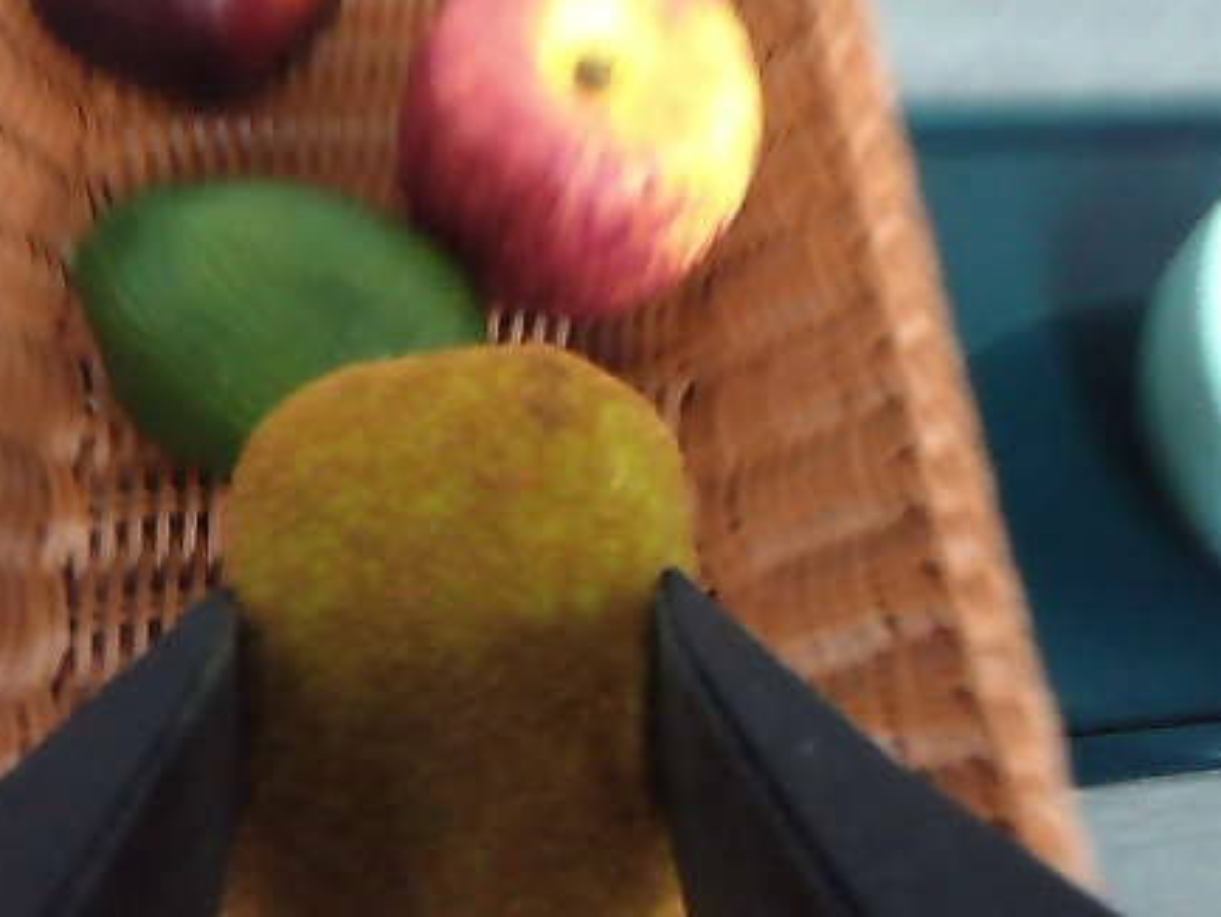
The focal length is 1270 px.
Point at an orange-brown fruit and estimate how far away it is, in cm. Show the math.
Position in the image: (459, 521)
Endpoints: (251, 662), (648, 670)
Size in pixels = √((648 - 251)² + (670 - 662)²) = 397 px
Real size ≈ 3.4 cm
Depth = focal length · real size / size in pixels = 1270 · 3.4 / 397 = 10.9 cm
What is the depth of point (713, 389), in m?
0.278
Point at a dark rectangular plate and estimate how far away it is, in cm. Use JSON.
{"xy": [1064, 212], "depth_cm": 33.0}
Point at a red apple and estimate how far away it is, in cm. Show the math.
Position in the image: (583, 97)
Endpoints: (406, 92), (752, 155)
Size in pixels = √((752 - 406)² + (155 - 92)²) = 352 px
Real size ≈ 6.7 cm
Depth = focal length · real size / size in pixels = 1270 · 6.7 / 352 = 24.2 cm
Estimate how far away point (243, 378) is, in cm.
22.5
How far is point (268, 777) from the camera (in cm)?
10.9
